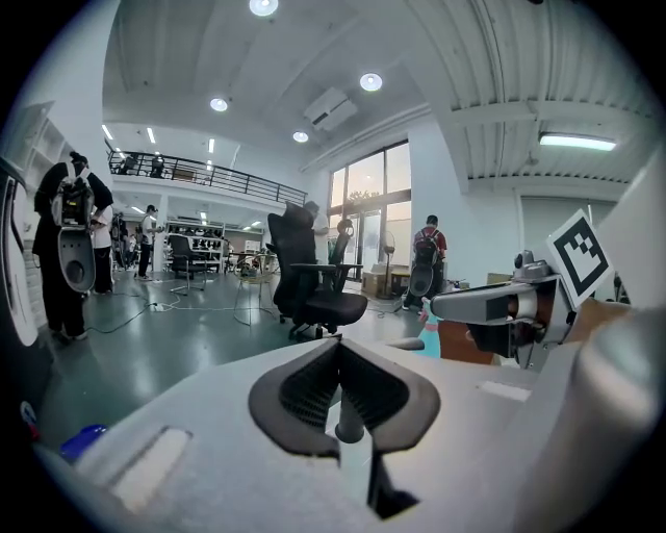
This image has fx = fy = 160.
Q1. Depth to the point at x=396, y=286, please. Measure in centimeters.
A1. 332.6

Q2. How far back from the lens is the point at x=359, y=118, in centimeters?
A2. 378.7

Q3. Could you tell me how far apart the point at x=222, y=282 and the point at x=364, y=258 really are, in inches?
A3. 151.8

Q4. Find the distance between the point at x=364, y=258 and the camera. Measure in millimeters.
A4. 4699

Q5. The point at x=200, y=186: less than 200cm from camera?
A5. No

